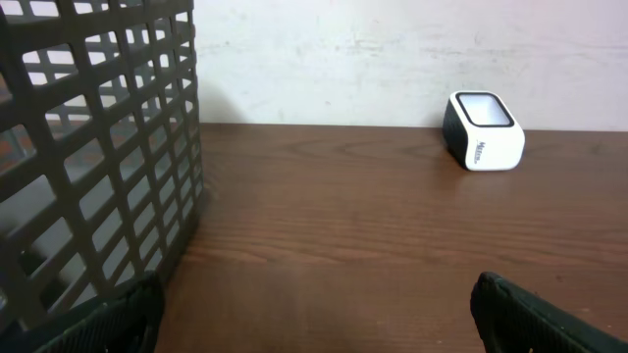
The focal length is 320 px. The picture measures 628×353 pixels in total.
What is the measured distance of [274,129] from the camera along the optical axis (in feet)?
1.976

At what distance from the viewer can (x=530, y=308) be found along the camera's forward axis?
0.069m

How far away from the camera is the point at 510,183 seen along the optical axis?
458 millimetres

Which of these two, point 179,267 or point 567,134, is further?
point 567,134

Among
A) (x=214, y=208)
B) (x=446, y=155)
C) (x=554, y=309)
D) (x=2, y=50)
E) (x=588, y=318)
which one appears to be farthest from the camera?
(x=446, y=155)

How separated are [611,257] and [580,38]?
0.405 metres

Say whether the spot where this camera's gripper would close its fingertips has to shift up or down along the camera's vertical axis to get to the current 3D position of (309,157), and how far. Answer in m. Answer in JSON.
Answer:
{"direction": "up", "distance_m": 0.066}

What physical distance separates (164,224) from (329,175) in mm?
249

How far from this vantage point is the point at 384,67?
568mm

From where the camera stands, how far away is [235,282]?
30.1 centimetres

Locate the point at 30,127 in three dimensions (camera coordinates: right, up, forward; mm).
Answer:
(-113, 20, 125)

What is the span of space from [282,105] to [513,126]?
0.388 meters

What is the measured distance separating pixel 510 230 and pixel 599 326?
120 millimetres

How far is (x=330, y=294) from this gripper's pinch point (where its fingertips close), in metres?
0.210

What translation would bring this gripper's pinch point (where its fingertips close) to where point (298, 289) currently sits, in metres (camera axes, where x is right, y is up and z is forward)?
(-0.016, -0.071, 0.201)

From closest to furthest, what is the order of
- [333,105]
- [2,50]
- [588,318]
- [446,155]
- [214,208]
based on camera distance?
1. [2,50]
2. [588,318]
3. [214,208]
4. [446,155]
5. [333,105]

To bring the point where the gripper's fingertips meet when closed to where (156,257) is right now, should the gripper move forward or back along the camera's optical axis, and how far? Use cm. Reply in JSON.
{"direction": "forward", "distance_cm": 16.5}

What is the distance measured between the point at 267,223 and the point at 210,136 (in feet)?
0.886

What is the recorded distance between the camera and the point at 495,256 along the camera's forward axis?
335 mm

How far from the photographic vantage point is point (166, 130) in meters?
0.247

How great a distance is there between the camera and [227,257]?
328mm

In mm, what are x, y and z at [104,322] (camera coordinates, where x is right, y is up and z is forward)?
(-48, -33, 71)

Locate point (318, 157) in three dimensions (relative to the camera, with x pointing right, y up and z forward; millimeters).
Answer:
(2, 32, 514)

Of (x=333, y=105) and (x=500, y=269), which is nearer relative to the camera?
(x=500, y=269)

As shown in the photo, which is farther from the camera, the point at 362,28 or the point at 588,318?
the point at 362,28

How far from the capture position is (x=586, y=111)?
60.7 cm

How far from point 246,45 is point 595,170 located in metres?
0.604
